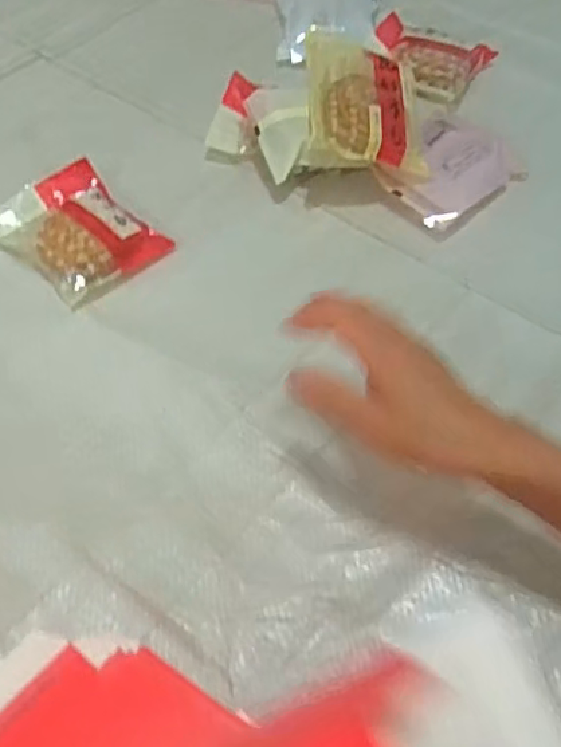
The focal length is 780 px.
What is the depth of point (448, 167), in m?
0.639
